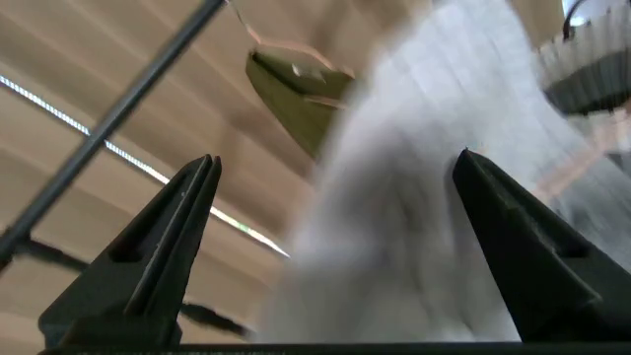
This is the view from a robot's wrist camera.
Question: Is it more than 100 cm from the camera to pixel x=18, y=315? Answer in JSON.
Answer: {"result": false}

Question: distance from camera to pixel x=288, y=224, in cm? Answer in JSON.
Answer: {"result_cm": 90.0}

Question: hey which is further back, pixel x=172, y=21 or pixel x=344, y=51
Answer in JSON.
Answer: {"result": "pixel x=344, y=51"}

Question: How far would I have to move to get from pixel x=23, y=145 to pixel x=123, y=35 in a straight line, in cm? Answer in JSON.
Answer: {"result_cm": 24.4}

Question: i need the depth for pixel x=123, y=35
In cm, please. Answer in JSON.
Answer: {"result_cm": 54.9}

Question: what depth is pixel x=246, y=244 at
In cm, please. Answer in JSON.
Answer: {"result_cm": 83.7}

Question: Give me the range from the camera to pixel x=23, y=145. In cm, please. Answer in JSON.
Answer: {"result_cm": 51.5}

